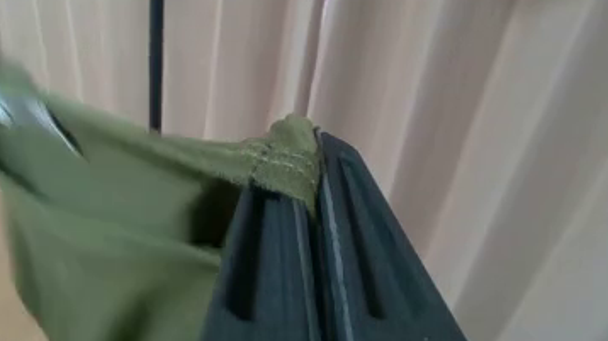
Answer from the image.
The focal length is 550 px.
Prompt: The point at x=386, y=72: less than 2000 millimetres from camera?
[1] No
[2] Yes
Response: 2

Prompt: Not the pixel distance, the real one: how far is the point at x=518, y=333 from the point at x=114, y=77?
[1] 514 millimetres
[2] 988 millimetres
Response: 2

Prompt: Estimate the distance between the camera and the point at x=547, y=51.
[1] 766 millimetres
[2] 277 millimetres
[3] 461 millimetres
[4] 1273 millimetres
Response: 1

